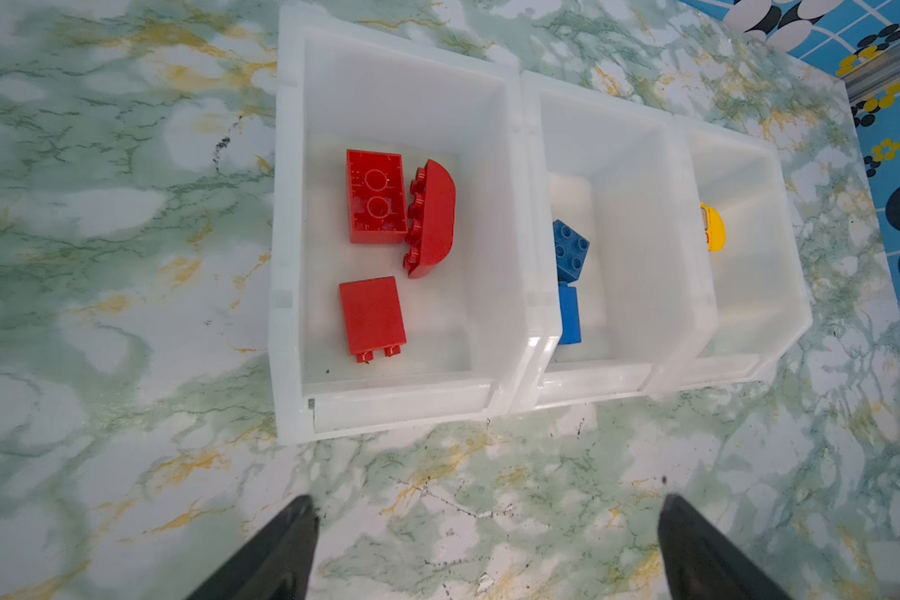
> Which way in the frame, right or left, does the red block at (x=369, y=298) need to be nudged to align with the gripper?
right
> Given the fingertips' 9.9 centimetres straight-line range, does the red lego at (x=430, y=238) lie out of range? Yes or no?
yes
